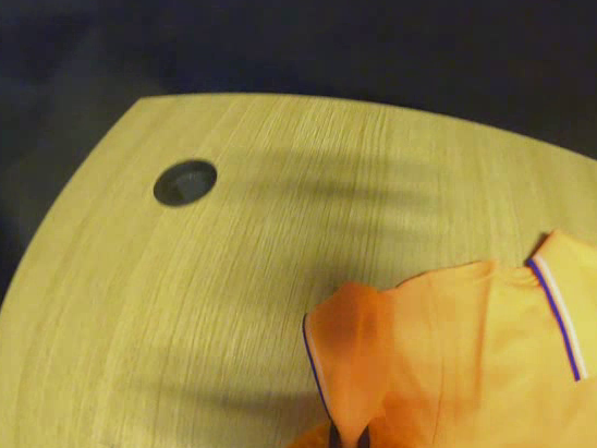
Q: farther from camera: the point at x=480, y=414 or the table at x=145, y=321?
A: The table at x=145, y=321.
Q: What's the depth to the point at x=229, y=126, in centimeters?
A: Approx. 34.6 centimeters.
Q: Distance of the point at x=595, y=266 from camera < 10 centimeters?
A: Nope.
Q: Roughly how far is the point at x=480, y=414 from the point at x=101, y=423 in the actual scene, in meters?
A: Approx. 0.253 meters.
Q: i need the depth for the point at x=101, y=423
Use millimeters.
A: Approx. 176 millimeters.
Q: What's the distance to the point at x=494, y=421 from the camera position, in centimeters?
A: Approx. 15.2 centimeters.
